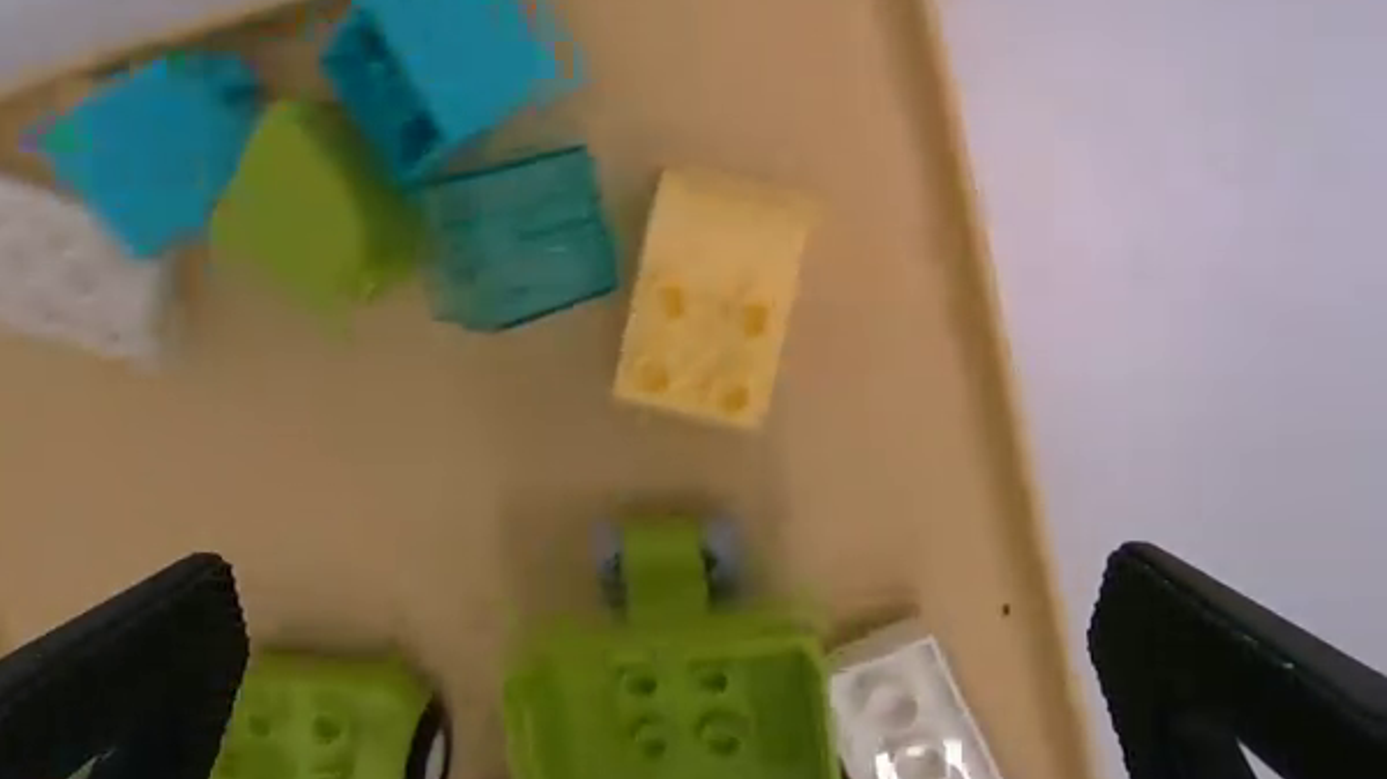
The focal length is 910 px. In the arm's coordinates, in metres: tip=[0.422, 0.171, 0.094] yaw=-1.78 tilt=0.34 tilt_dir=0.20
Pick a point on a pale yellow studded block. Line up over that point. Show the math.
Pale yellow studded block: at (727, 239)
Where the gripper would land: (732, 374)
Error right in the picture ≈ -0.002 m
Error up in the picture ≈ 0.027 m
Picture right, in the arm's axes = (cos(yaw), sin(yaw)) = (cos(-1.78), sin(-1.78)) = (-0.208, -0.978)
Picture up, in the arm's axes = (-sin(yaw), cos(yaw)) = (0.978, -0.208)
Move = error right × picture right + error up × picture up = -0.002 × (-0.208, -0.978) + 0.027 × (0.978, -0.208) = (0.027, -0.004) m
Goal = tip + move = (0.422, 0.171) + (0.027, -0.004) = (0.449, 0.167) m
Distance to move = √(0.027² + (-0.004)²) = 0.027 m
Already lined up (within 0.02 m)? 0.027 ≥ 0.02, so no
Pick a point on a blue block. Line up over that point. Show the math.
Blue block: at (521, 239)
Where the gripper would land: (732, 374)
Error right in the picture ≈ -0.045 m
Error up in the picture ≈ 0.027 m
Picture right, in the arm's axes = (cos(yaw), sin(yaw)) = (cos(-1.78), sin(-1.78)) = (-0.208, -0.978)
Picture up, in the arm's axes = (-sin(yaw), cos(yaw)) = (0.978, -0.208)
Move = error right × picture right + error up × picture up = -0.045 × (-0.208, -0.978) + 0.027 × (0.978, -0.208) = (0.036, 0.038) m
Goal = tip + move = (0.422, 0.171) + (0.036, 0.038) = (0.458, 0.209) m
Distance to move = √(0.036² + 0.038²) = 0.052 m
Already lined up (within 0.02 m)? 0.052 ≥ 0.02, so no
